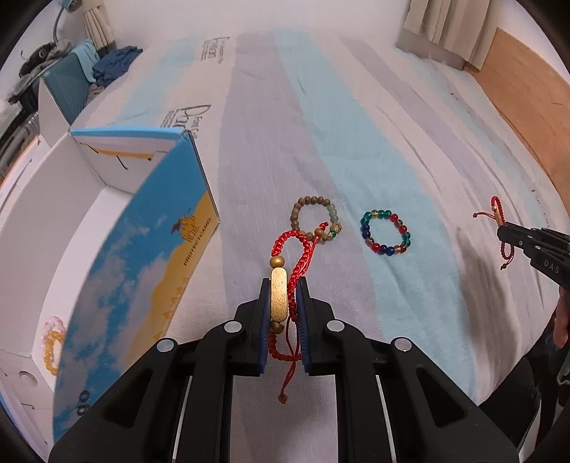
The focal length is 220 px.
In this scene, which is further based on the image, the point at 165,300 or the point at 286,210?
the point at 286,210

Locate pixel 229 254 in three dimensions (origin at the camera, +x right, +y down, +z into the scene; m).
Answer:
(-0.054, 0.021, 0.216)

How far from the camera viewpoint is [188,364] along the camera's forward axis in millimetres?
62

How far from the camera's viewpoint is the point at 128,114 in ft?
1.239

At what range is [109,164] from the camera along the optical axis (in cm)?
19.5

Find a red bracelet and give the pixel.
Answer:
(285, 277)

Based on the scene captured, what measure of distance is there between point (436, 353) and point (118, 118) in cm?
75.3

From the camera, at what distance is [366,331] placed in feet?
0.617

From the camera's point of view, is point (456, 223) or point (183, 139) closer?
point (183, 139)

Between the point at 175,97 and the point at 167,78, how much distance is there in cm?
17.9

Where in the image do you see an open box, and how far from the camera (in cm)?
(142, 242), 11.9 cm

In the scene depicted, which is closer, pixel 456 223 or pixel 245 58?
pixel 456 223

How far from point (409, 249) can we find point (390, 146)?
0.205 metres

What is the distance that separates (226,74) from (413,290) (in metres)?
0.637

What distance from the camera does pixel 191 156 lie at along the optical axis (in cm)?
14.3

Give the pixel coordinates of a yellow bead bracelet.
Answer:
(49, 347)

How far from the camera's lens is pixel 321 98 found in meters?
0.407

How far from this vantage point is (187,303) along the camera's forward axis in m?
0.189

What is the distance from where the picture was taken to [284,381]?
159mm

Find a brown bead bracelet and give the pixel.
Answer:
(315, 220)

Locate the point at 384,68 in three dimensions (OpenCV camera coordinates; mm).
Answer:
(382, -624, 582)
